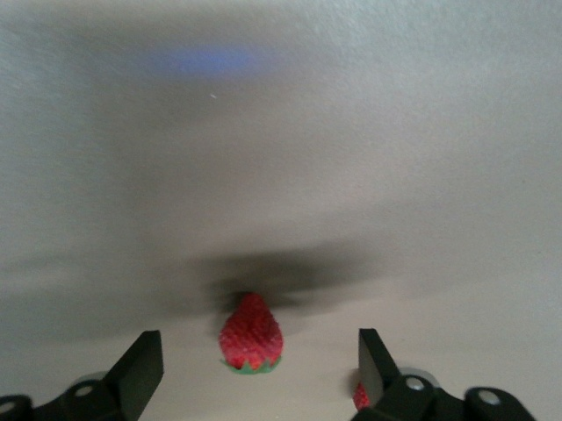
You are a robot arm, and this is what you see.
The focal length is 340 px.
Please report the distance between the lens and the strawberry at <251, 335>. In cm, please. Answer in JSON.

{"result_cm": 16.0}

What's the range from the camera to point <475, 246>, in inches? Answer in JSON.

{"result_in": 6.8}

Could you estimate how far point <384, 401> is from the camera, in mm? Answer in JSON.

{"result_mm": 95}

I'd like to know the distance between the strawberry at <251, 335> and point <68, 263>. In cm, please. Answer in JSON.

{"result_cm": 9.3}

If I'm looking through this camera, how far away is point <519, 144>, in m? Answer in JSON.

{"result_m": 0.147}

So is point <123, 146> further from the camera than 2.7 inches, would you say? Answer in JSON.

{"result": true}

